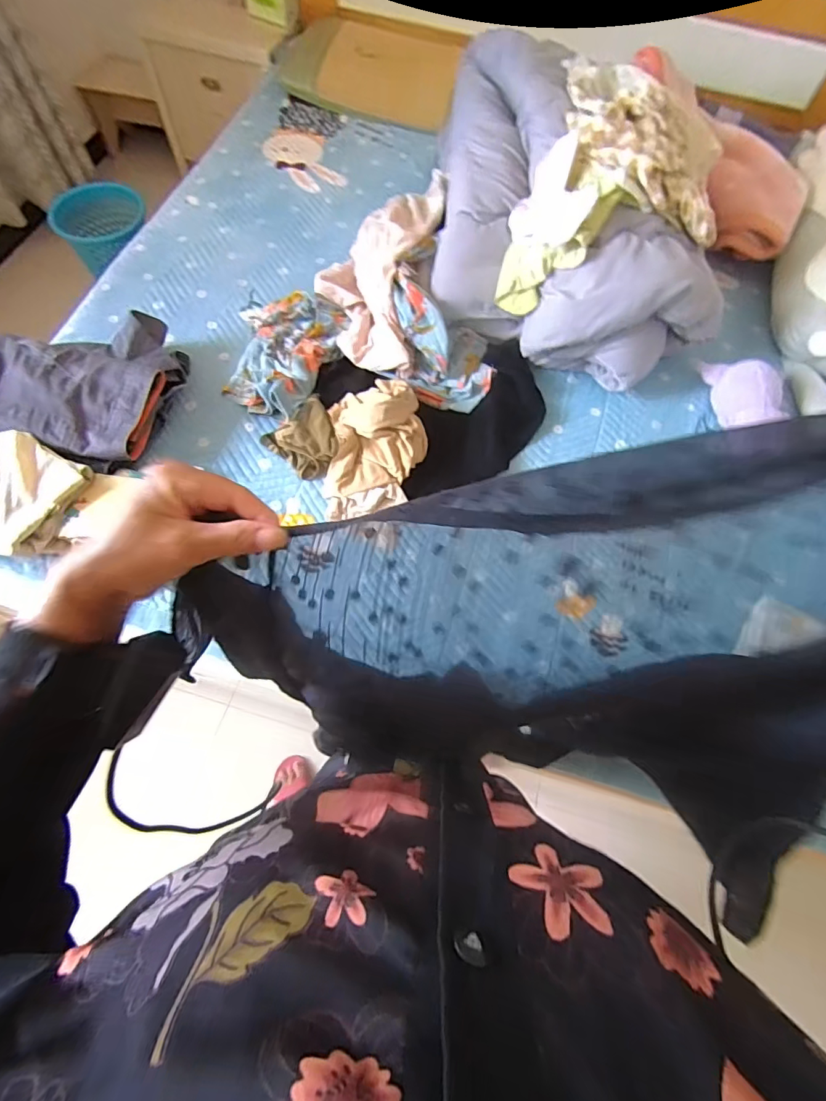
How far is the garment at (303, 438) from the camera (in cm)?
100.2
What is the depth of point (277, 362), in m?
1.050
